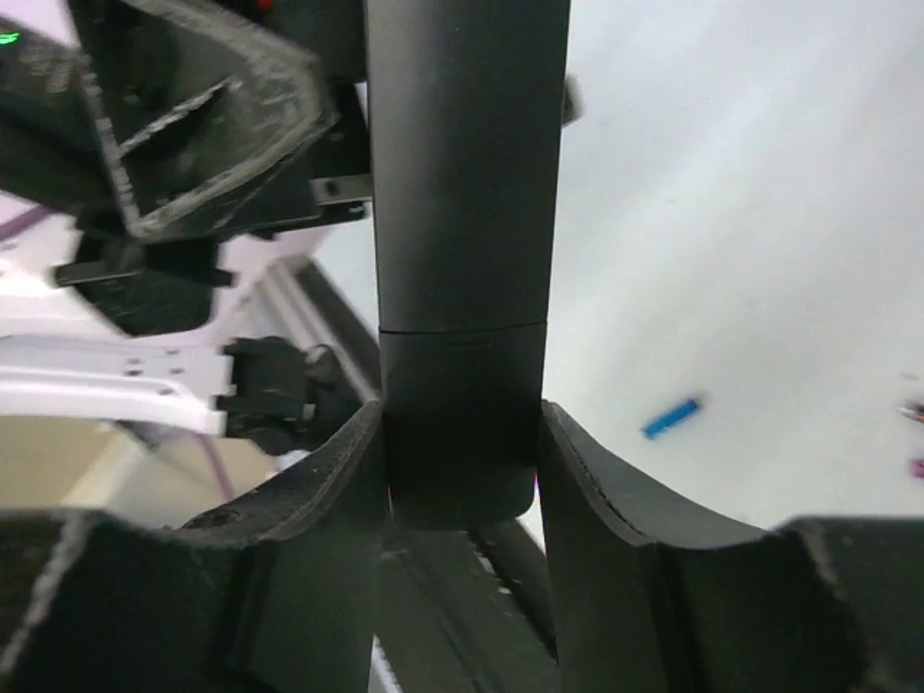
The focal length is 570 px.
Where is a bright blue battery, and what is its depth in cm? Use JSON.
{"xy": [690, 404], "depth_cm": 40.0}
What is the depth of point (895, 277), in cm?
36.3
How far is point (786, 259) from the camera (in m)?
0.405
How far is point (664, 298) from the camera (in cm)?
44.5
